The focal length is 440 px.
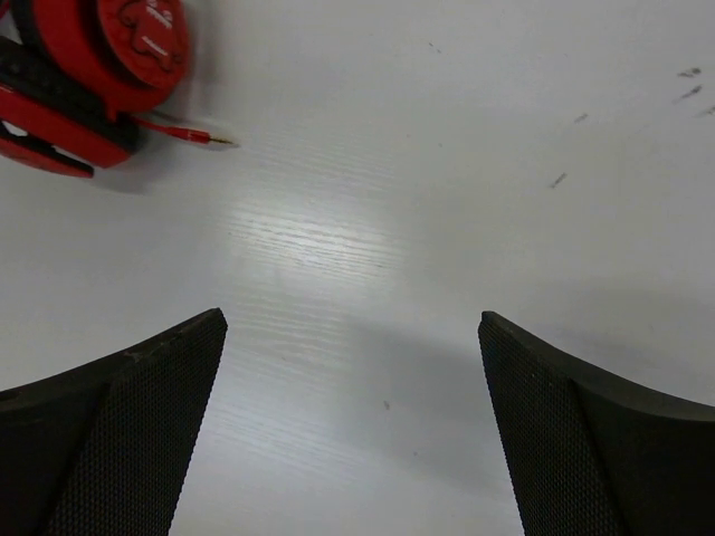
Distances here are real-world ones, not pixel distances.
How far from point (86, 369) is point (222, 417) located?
0.19 m

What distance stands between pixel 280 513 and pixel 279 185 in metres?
0.20

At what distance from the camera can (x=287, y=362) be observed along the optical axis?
0.26 metres

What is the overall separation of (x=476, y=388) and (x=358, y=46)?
0.701 ft

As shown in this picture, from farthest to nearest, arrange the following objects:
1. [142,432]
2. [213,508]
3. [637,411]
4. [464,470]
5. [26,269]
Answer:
[26,269]
[213,508]
[464,470]
[142,432]
[637,411]

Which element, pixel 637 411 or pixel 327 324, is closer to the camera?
pixel 637 411

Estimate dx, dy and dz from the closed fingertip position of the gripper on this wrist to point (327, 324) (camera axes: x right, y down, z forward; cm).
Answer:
(-1.8, 1.6, 11.0)

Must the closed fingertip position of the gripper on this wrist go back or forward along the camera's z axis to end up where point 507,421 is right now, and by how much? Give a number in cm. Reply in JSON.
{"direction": "back", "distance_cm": 2.9}

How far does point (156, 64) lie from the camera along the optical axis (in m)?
0.23

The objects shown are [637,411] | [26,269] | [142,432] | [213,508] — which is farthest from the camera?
[26,269]

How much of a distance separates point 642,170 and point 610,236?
0.04 metres

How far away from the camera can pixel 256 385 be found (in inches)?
10.45

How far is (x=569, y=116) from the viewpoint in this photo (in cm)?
24.3

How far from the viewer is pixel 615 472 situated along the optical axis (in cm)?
6.8

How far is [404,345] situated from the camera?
0.824 ft

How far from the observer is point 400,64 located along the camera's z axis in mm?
261

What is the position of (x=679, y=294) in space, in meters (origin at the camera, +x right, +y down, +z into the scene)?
(0.164, 0.016, 0.228)

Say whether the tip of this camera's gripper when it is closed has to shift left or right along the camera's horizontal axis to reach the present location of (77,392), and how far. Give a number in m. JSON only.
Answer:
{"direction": "left", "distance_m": 0.047}

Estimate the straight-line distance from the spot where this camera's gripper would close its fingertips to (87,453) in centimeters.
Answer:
8.5

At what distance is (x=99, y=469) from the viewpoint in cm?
8.1

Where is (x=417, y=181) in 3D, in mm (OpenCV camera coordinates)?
(29, -48, 255)

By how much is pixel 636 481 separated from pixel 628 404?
13mm

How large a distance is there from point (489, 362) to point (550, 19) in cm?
21.3

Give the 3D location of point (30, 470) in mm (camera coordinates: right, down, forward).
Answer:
(-51, 31, 65)

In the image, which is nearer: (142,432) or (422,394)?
(142,432)

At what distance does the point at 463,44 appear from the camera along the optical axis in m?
0.26

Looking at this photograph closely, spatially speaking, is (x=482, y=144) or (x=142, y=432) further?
(x=482, y=144)
